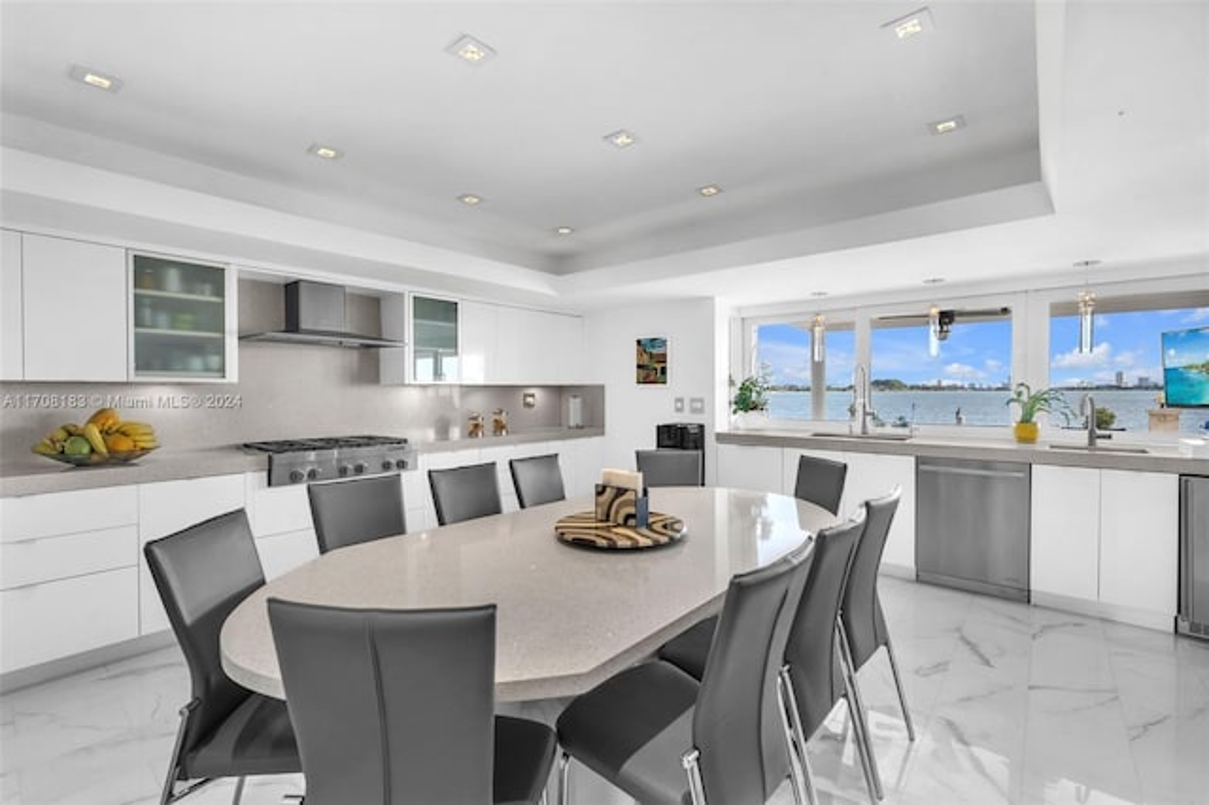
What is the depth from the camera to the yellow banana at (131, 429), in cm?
311.0
